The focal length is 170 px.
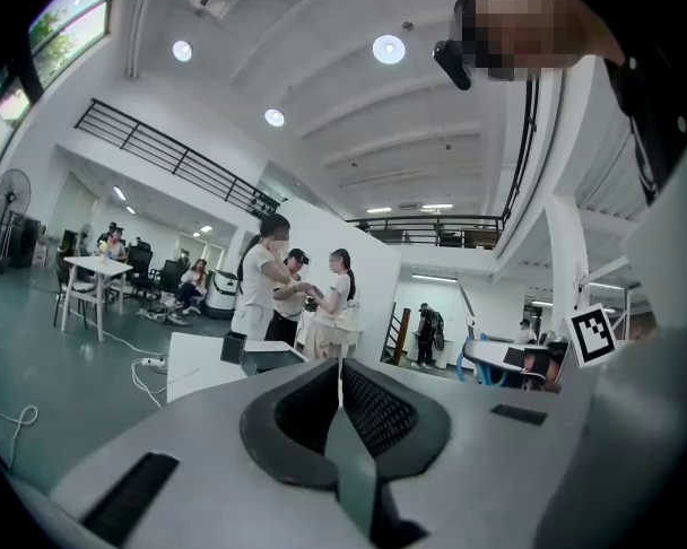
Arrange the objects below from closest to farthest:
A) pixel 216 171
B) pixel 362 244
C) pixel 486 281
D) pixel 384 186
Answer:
pixel 362 244
pixel 216 171
pixel 486 281
pixel 384 186

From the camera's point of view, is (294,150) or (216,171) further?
(294,150)

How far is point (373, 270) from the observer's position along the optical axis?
8.882 ft

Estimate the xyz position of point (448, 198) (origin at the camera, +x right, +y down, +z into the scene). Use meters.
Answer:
(4.300, -3.123, 6.063)

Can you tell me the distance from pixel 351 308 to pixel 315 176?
18.709ft

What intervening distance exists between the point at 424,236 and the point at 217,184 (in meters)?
5.427

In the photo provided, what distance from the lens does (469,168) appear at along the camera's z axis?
14.467 ft

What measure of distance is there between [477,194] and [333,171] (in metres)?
5.808

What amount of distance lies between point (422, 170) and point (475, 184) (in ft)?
6.769

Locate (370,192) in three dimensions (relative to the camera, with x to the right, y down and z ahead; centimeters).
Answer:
(119.7, -366.0, 714.2)

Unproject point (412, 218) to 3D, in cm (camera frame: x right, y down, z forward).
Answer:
(182.0, -146.2, 418.0)

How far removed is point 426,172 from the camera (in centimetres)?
520.2

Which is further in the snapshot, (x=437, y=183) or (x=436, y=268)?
(x=437, y=183)

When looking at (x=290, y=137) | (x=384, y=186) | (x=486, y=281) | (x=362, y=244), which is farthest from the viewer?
(x=384, y=186)

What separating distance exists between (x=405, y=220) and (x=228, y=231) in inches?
207.22

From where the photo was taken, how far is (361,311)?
2.644 metres

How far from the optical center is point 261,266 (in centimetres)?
98.3

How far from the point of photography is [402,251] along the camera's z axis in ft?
13.465

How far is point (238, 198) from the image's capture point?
13.320ft

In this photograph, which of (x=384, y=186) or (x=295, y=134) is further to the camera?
(x=384, y=186)

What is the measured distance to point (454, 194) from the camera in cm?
573.1

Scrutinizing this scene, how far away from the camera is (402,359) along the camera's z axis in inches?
150.90

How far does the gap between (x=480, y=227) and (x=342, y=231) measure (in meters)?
3.452
